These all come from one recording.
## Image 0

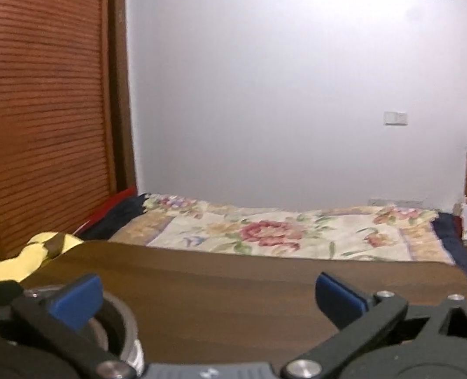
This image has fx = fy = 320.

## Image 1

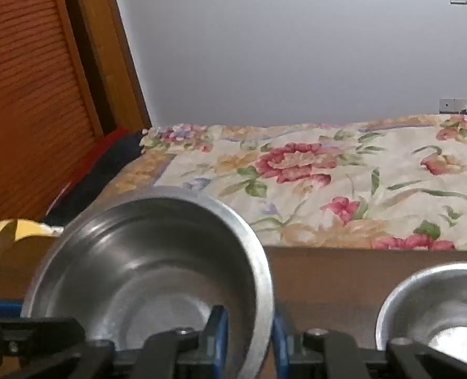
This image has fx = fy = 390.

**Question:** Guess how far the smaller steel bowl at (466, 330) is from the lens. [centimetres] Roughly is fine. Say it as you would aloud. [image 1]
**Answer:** twenty-four centimetres

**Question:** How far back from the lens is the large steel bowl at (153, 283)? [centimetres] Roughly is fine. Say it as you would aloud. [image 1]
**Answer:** nineteen centimetres

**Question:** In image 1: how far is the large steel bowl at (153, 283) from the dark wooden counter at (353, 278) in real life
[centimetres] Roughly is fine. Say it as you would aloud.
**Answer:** twenty-one centimetres

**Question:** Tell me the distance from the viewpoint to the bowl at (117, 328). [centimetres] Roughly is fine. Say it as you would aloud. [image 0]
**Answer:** twenty-five centimetres

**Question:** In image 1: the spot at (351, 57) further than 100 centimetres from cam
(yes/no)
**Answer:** yes

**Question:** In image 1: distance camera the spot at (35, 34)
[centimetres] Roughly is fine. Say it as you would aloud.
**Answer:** one hundred eight centimetres

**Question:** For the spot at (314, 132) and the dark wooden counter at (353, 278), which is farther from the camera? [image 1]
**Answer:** the spot at (314, 132)

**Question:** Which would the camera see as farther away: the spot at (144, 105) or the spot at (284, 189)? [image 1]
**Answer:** the spot at (144, 105)

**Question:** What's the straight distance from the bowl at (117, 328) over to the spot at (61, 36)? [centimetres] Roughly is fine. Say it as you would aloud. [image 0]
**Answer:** one hundred eighteen centimetres

